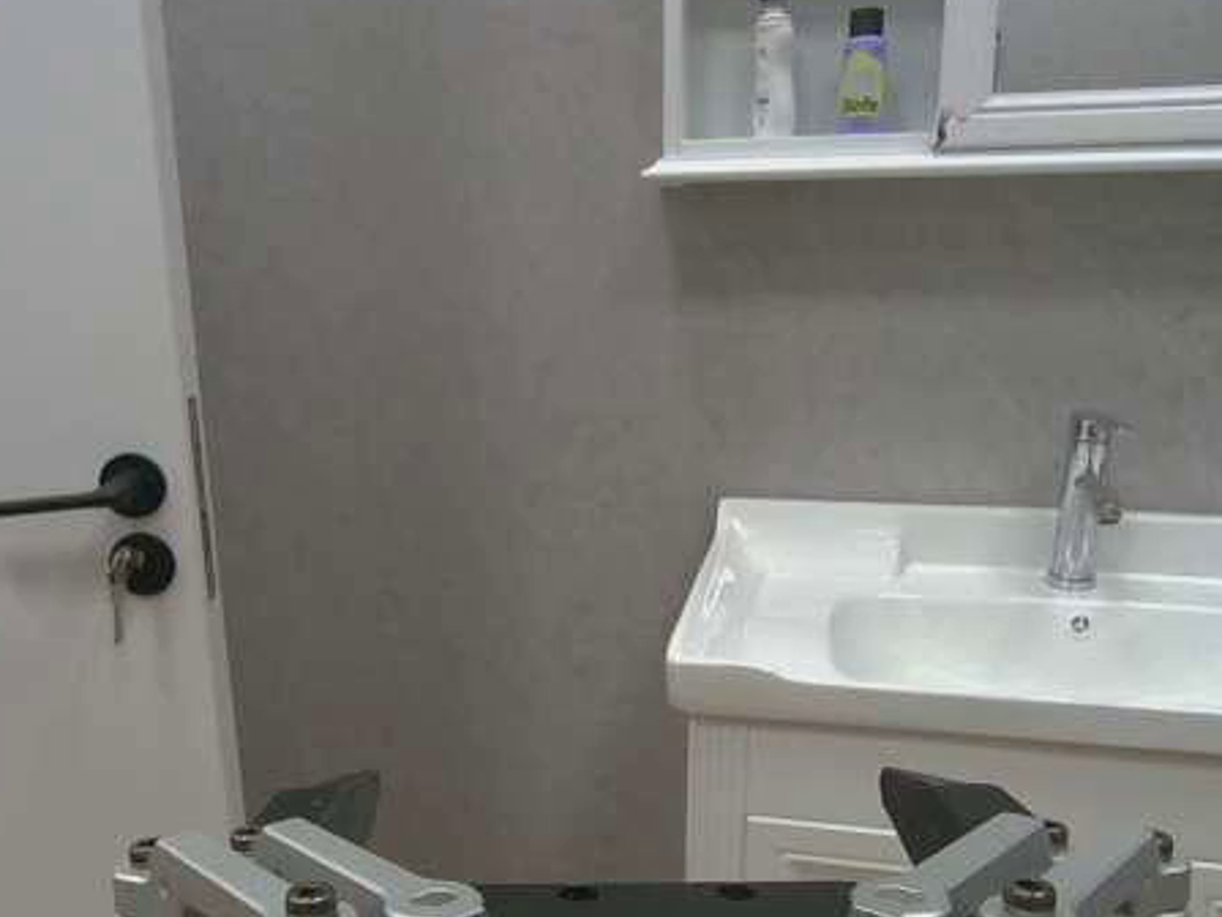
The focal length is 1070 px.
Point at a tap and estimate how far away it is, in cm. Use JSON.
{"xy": [1092, 503], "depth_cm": 111.6}
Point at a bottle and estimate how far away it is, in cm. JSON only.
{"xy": [776, 31], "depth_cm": 108.9}
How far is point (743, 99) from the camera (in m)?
1.167
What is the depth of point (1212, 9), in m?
0.990
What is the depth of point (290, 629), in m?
1.464
